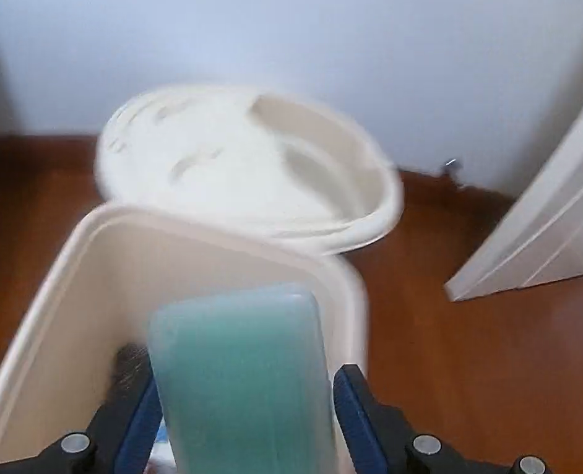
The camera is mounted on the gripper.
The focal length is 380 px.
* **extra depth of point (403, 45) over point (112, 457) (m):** 0.506
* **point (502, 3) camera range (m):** 0.509
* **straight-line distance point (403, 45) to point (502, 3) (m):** 0.224
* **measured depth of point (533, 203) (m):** 0.536
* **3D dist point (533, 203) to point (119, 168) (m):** 0.611
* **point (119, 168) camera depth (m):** 0.395
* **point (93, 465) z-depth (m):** 0.060
